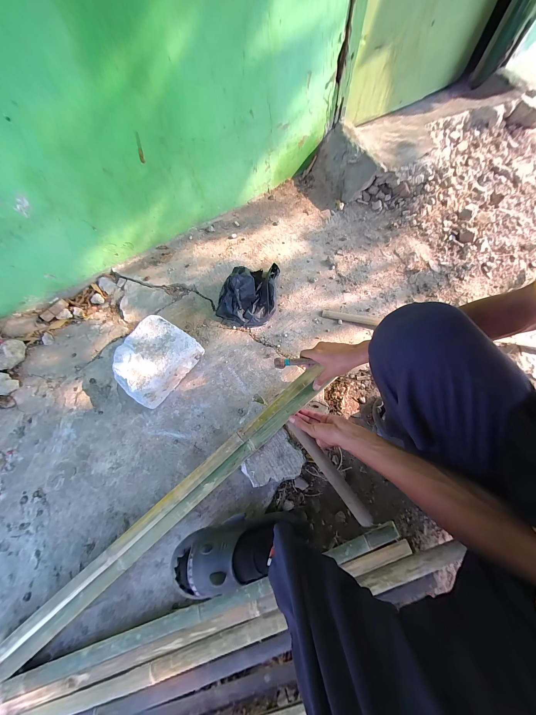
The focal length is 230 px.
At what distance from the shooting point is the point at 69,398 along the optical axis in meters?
0.736

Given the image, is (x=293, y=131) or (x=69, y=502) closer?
(x=69, y=502)

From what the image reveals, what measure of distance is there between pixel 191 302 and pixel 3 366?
658mm

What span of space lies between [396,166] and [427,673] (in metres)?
1.179

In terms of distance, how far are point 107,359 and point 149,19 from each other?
882 millimetres

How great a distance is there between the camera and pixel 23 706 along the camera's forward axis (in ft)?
1.513

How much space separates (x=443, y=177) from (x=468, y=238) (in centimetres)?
27.3

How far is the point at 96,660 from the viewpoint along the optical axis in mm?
472

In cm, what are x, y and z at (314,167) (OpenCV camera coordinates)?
(19.3, -78.2, 93.7)

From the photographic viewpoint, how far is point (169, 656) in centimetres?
45.7

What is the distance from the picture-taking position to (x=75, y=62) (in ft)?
1.617

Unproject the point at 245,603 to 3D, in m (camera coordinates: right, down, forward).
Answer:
(-0.046, 0.509, 0.471)

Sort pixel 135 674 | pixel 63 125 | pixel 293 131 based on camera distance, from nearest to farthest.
pixel 135 674 < pixel 63 125 < pixel 293 131

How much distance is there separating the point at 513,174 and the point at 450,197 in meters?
0.392

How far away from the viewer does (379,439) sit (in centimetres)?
43.1

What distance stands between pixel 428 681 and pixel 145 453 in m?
0.664

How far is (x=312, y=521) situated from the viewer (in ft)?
1.855

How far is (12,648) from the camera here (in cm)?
49.0

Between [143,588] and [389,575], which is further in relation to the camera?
[143,588]

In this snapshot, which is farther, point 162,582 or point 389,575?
point 162,582

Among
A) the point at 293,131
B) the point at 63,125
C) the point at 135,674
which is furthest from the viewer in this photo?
the point at 293,131

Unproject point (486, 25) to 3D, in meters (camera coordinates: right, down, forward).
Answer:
(1.005, -1.528, 1.047)

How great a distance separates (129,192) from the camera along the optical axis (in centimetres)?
74.2
